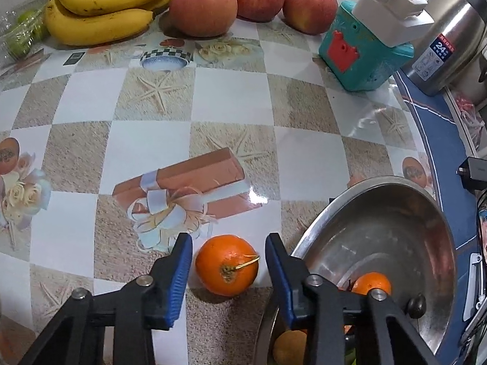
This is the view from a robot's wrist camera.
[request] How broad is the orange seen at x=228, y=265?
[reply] About 35 millimetres, judging by the image.
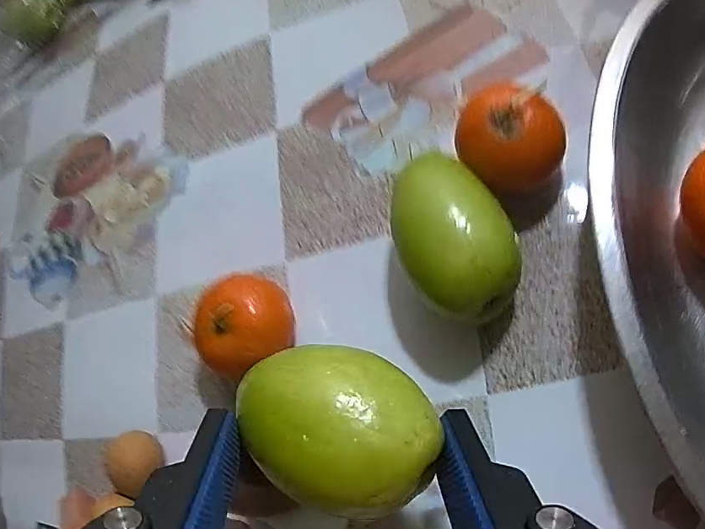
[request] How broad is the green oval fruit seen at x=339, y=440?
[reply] About 40 millimetres, judging by the image.
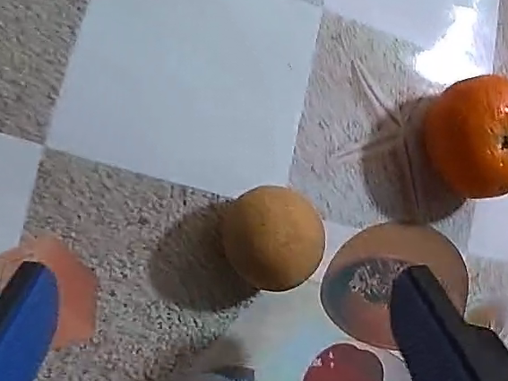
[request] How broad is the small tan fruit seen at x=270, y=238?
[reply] About 25 millimetres, judging by the image.
